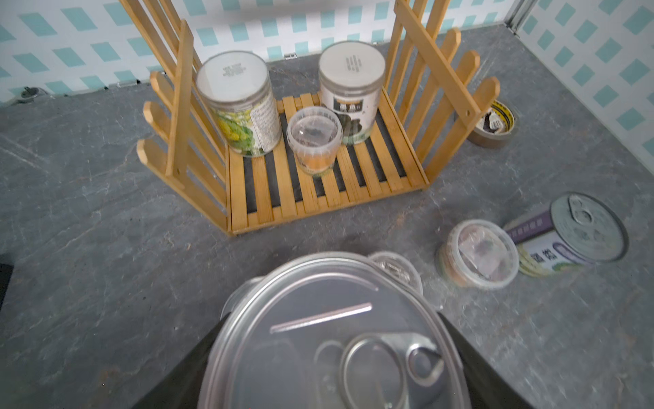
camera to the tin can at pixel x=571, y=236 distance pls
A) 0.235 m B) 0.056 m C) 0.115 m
A

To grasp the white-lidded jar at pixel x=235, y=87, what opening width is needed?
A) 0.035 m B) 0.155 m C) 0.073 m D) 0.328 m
C

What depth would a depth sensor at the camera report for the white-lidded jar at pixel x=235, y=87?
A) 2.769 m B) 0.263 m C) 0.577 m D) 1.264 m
B

